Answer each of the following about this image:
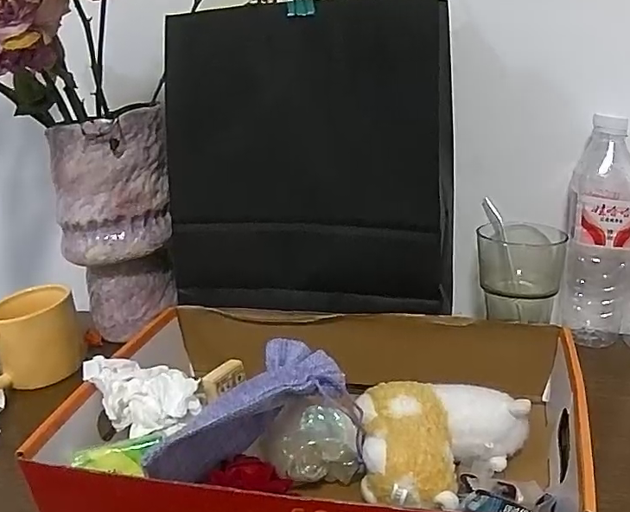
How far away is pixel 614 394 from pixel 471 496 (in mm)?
221

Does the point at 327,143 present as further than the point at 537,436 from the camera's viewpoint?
Yes

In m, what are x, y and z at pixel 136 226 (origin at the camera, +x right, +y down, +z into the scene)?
(-0.177, -0.035, 0.628)

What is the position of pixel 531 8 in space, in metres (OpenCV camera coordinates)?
(0.192, -0.246, 0.558)

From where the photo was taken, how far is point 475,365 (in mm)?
491

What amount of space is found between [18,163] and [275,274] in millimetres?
429

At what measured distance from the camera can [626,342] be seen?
1.915 ft

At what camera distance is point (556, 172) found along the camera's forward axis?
59.9cm

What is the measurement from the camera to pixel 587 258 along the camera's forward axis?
55.9cm

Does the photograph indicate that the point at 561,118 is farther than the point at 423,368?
Yes

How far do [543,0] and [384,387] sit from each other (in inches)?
15.70

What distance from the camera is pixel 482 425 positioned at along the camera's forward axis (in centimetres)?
39.9

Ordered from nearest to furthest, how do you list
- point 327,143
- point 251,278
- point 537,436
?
point 537,436 < point 327,143 < point 251,278

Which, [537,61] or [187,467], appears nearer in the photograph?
[187,467]

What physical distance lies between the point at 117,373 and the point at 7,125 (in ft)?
1.657

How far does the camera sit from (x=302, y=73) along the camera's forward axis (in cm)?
53.9

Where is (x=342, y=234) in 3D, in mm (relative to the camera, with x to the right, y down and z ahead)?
(23, -18, 559)

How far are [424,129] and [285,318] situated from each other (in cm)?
19.0

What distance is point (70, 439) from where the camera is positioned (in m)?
0.398

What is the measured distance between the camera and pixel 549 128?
1.931 feet

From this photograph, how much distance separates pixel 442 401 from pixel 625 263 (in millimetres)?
264

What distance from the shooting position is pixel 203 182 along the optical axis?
23.17 inches

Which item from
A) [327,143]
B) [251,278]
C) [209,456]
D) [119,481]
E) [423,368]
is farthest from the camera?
[251,278]
